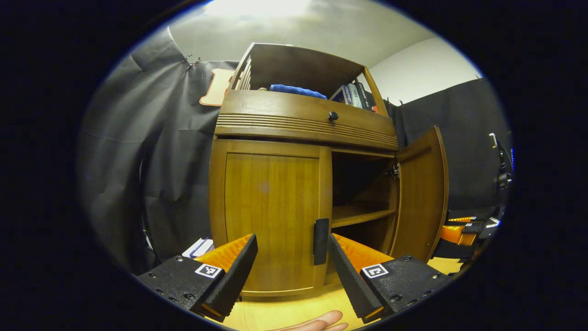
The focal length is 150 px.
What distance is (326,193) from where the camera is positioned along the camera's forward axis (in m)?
0.321

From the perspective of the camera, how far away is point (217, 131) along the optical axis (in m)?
0.277

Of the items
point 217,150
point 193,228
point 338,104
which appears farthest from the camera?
point 193,228

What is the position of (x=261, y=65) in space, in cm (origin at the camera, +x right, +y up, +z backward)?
(-15.7, 56.5, -53.7)

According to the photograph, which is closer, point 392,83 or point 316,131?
point 316,131

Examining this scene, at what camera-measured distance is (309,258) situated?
0.953ft

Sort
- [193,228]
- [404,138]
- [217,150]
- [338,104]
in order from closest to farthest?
[217,150] → [338,104] → [193,228] → [404,138]

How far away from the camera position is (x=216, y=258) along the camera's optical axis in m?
0.085

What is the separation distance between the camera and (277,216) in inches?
11.37

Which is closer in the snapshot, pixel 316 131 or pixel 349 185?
pixel 316 131

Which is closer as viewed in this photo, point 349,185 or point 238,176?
point 238,176

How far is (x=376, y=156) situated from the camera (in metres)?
0.415

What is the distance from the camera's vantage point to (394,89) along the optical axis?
3.541ft

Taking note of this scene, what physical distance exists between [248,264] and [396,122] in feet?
4.500

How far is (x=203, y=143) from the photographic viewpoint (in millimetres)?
597

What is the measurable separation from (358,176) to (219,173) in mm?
566

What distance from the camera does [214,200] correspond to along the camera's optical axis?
25.8 centimetres

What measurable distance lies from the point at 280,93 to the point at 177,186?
605 millimetres

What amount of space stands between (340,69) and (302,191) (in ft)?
2.291

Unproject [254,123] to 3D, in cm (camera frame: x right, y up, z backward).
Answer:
(-8.5, 10.9, -29.9)

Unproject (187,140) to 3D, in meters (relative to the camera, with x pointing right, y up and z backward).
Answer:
(-0.500, 0.147, -0.552)

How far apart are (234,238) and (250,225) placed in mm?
52

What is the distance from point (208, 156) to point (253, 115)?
0.443 meters
